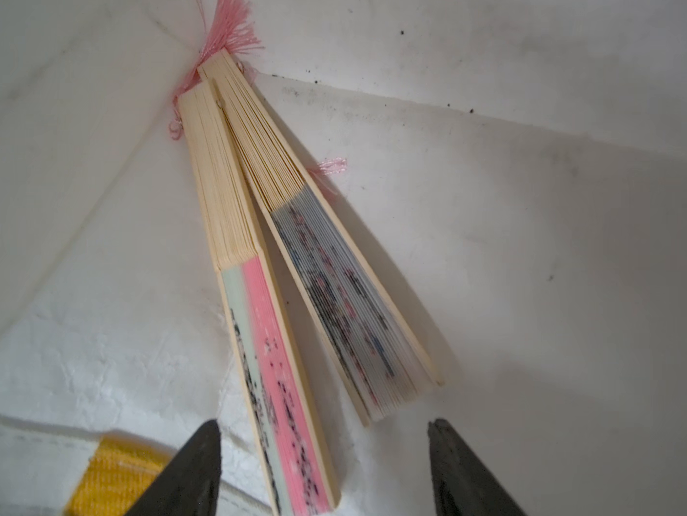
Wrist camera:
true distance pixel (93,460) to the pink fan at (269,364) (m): 0.104
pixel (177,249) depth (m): 0.183
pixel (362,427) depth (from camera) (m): 0.153
